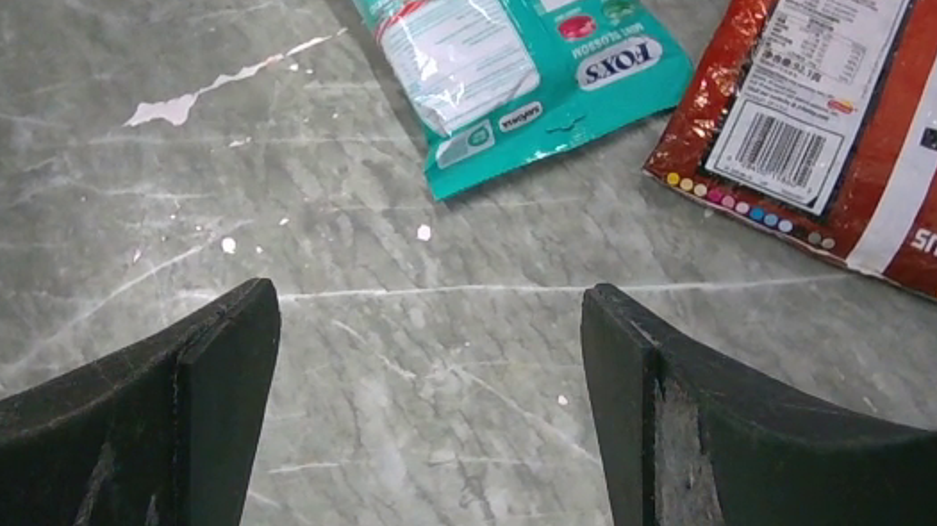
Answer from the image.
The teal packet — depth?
31.8 cm
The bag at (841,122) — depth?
30.6 cm
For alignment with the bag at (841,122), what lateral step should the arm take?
Right 17.2 cm
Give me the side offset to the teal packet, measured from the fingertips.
Right 3.2 cm
